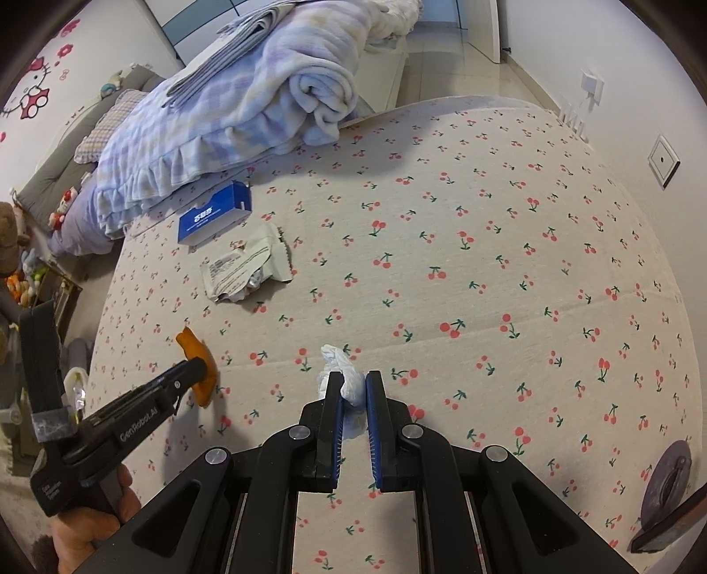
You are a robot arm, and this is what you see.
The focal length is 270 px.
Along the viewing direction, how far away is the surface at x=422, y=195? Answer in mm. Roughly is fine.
233 mm or so.
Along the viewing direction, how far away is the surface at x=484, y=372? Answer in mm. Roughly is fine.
163 mm or so.
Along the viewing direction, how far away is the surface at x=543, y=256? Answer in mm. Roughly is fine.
181 mm or so.
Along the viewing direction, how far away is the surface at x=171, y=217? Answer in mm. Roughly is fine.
345 mm or so.
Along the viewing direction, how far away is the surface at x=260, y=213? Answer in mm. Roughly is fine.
281 mm or so.
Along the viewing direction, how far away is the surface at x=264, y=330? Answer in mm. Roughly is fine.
219 mm or so.
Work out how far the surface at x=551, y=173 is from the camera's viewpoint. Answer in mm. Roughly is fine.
It's roughly 209 mm from the lens.
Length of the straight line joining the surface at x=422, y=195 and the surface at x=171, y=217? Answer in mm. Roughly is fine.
It comes to 377 mm.
